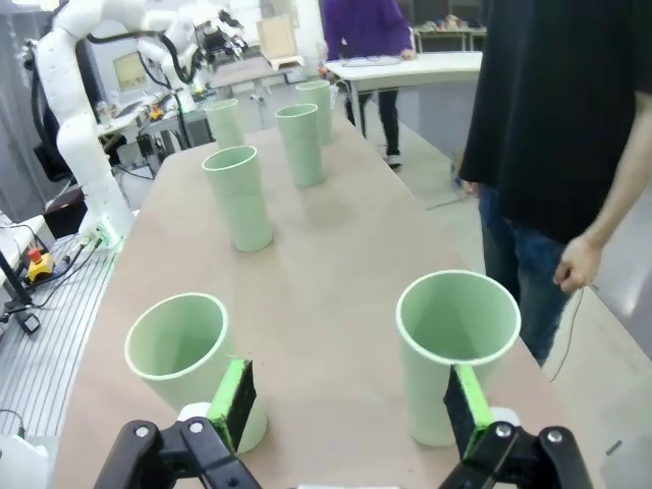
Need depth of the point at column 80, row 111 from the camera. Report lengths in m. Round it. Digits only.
0.78
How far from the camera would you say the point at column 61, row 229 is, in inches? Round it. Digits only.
79
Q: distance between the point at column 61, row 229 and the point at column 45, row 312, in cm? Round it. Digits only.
165
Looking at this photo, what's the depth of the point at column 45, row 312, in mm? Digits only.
773
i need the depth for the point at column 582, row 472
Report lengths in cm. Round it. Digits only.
6
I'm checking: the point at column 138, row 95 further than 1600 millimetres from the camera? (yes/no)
yes
